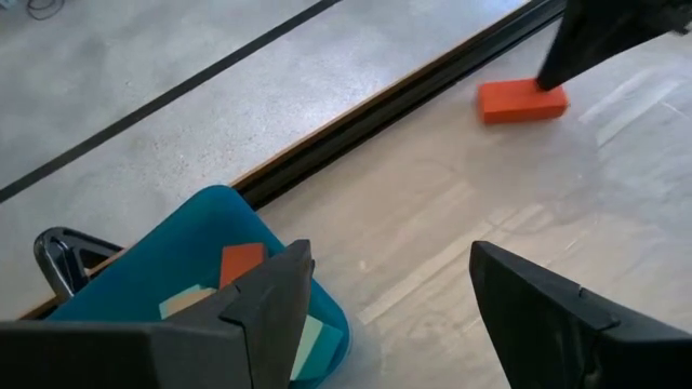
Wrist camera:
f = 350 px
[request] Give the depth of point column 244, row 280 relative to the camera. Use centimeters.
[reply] 7.8 cm
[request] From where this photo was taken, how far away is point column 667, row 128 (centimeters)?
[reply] 25.2 cm
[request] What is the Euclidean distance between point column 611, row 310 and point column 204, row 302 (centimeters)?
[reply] 7.6 cm
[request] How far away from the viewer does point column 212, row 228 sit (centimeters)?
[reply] 22.5 cm
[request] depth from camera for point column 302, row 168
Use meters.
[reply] 0.270 m
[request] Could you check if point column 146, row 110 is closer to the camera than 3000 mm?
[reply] yes
